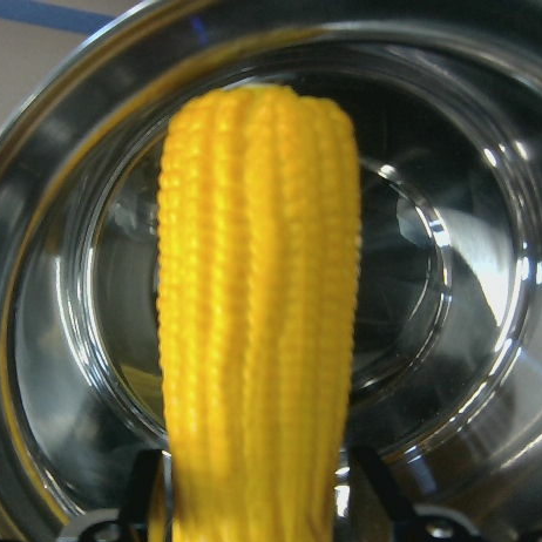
Horizontal and vertical move so the jaws point at the pot seen at (462, 94)? Roughly is fine.
8 cm right and 12 cm up in the end effector's frame.
Would moving the gripper 2.1 cm in its pointing direction leave it still before the pot seen at (462, 94)? True or false?
True.
Range to the yellow corn seen at (259, 196)? Roughly is fine.
Close to 13 cm.
In the wrist image, what vertical offset does the yellow corn seen at (259, 196) have from the end effector's pointing axis? Roughly is fine.
Approximately 8 cm up.
